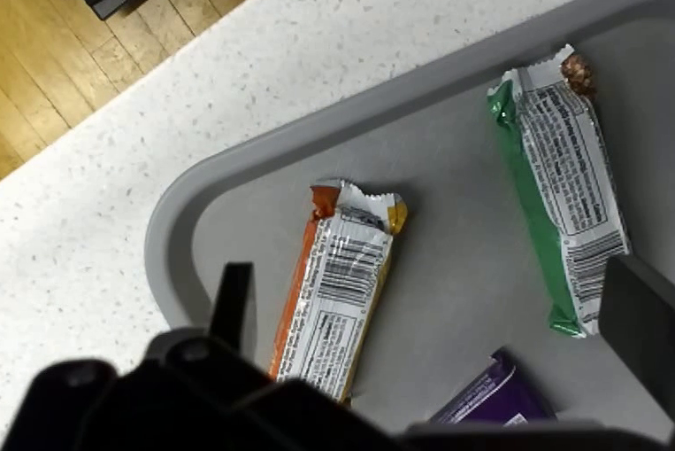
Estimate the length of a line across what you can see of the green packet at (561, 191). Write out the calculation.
Actual size ~ 13.2 cm
Endpoints: (533, 64), (594, 333)
Size in pixels = sqrt((594 - 533)**2 + (333 - 64)**2) = 276 px
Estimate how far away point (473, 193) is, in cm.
31.4
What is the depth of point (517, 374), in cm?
33.1
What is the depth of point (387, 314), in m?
0.335
